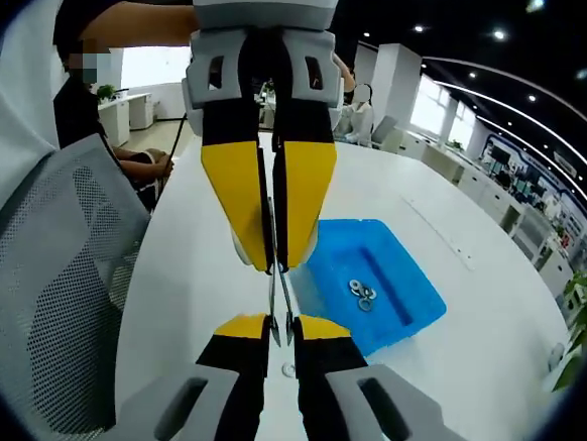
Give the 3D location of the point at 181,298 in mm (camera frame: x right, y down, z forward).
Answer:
(-119, 83, 193)

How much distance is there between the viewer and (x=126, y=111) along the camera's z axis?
7.427 feet

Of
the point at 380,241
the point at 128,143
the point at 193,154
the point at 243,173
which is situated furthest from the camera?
the point at 128,143

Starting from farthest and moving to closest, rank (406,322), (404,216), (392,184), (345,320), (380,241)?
(392,184) > (404,216) > (380,241) > (406,322) > (345,320)

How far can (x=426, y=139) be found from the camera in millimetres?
2829

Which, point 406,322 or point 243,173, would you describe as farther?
point 406,322

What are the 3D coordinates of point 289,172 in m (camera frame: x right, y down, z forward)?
(-0.001, -0.017, 0.075)

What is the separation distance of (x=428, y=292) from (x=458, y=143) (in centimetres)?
600.7

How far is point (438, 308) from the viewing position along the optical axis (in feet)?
0.61

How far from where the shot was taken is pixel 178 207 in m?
0.32

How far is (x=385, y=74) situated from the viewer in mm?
3240

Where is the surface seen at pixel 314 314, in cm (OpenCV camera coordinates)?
(2.3, 10.2, 21.5)

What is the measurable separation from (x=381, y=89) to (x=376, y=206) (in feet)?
13.98

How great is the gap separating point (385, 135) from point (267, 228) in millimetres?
2712

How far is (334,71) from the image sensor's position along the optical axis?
8.7 cm

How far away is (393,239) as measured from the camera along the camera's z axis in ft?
0.88

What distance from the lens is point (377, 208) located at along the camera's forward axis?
44.8 centimetres

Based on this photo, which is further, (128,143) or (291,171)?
(128,143)

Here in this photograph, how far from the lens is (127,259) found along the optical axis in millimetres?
233

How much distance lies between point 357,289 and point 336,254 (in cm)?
6.5

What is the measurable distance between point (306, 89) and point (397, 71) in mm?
4578

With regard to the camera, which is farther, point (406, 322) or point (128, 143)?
point (128, 143)

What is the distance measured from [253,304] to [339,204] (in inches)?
11.04
